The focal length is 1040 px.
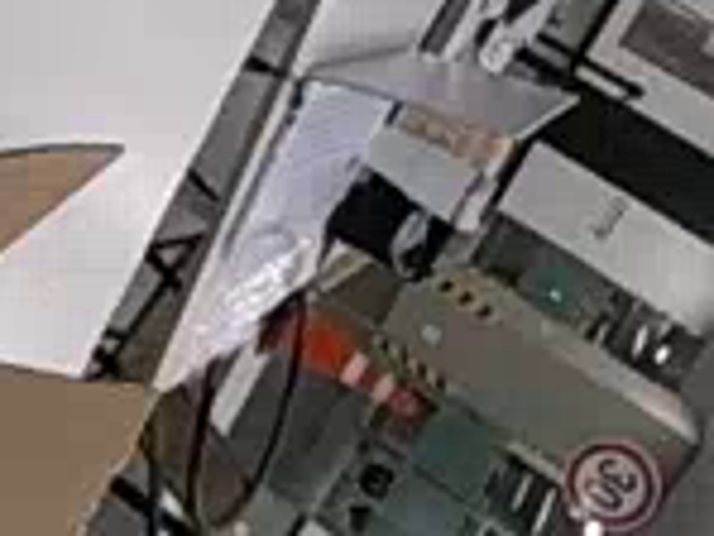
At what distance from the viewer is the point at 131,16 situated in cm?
49.1

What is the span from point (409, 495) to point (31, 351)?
10.138 meters

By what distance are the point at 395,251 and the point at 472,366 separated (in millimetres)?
6941

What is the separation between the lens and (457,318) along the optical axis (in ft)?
27.787

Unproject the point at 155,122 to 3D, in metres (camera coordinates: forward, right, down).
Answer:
(0.571, -0.110, -0.081)

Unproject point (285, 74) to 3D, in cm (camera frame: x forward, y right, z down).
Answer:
(104.5, -7.2, -19.8)

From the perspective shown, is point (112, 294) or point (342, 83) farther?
point (342, 83)

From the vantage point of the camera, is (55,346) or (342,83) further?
(342,83)

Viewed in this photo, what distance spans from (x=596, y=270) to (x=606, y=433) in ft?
8.391

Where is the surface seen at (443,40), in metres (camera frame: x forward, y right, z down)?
(1.539, 0.130, -0.344)

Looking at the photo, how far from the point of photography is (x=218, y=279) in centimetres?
120.5

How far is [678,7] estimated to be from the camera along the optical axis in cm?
964.8

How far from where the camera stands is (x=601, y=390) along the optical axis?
822.4 cm

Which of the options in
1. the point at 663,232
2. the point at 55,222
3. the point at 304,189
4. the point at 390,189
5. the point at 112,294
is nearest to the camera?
the point at 55,222

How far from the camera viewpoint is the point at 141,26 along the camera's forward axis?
0.501 meters

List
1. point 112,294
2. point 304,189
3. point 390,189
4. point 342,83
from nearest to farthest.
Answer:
point 112,294 → point 342,83 → point 304,189 → point 390,189

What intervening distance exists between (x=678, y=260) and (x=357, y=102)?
944.5cm

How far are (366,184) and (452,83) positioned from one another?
361mm

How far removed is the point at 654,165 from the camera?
1005.9cm

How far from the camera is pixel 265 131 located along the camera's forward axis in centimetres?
107.8

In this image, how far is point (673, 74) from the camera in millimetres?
9806

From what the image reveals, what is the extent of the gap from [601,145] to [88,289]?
9.975m
